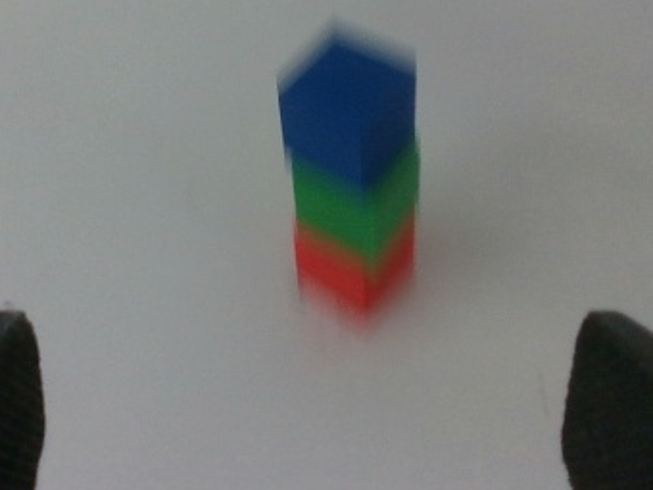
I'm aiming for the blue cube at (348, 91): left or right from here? right
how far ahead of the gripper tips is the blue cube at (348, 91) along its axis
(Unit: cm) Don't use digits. twenty-nine centimetres
